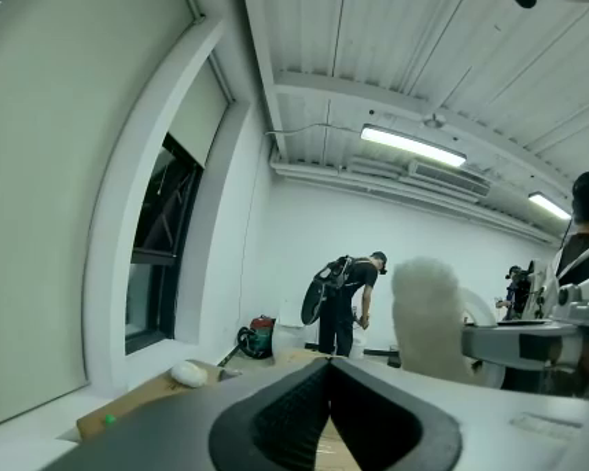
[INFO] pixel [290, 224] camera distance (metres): 3.06
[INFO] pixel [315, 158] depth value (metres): 3.08
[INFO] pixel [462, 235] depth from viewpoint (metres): 2.89
